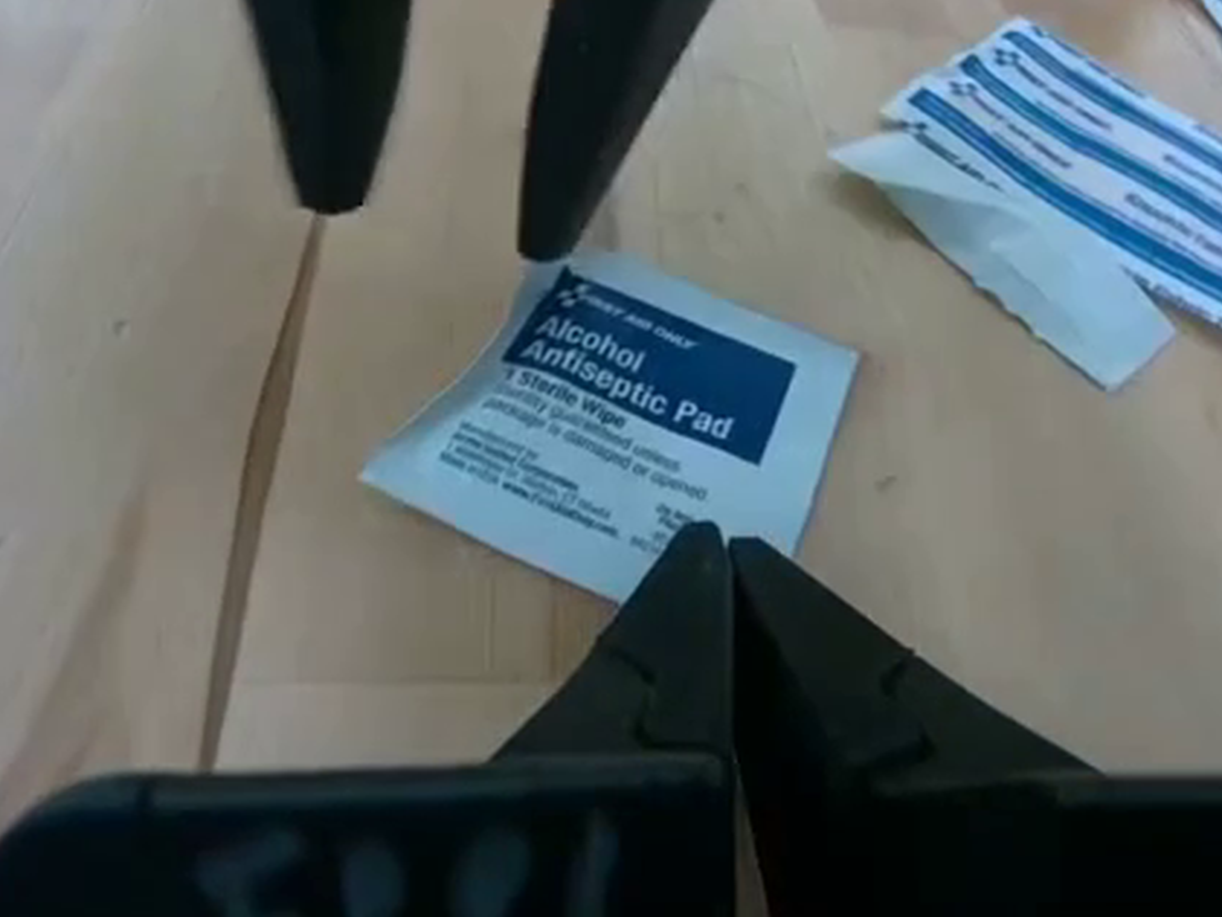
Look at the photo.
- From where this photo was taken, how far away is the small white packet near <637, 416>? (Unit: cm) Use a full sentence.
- The depth of the small white packet near <637, 416> is 12.5 cm.
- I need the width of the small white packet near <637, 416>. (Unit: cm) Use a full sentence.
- To fit around the small white packet near <637, 416>, the fingers should spread 4.8 cm.
